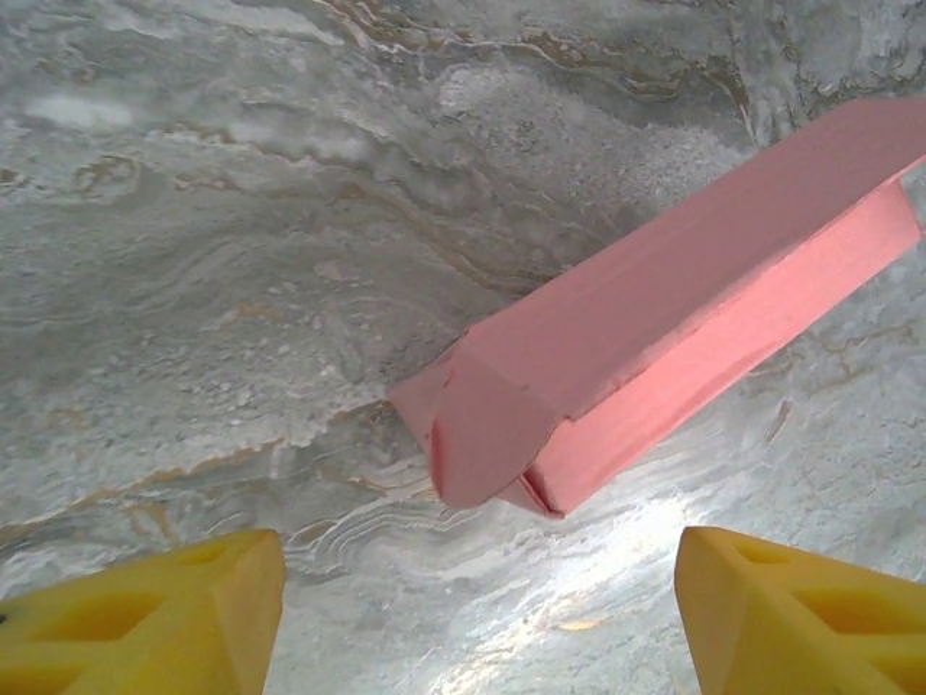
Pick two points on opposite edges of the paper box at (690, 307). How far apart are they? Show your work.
Real size ~ 4.7 cm
Endpoints: (633, 234), (742, 374)
Apparent size = sqrt((742 - 633)**2 + (374 - 234)**2) = 177 px
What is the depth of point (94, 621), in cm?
7.0
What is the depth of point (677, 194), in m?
0.27
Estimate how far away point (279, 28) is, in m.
0.23
